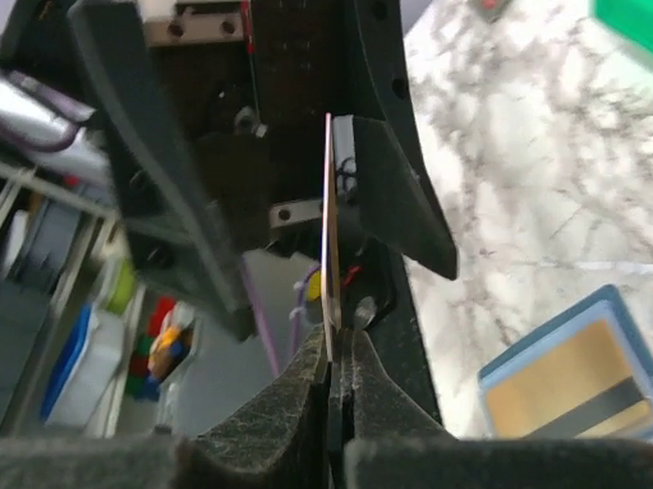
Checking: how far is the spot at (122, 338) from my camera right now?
2277 millimeters
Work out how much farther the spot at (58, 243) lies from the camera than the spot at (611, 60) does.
2204 millimeters
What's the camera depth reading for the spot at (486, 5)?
495 millimeters
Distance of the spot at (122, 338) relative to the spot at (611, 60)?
2228 millimeters
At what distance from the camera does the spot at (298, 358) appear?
114 millimeters
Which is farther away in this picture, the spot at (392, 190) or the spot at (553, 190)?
The spot at (553, 190)
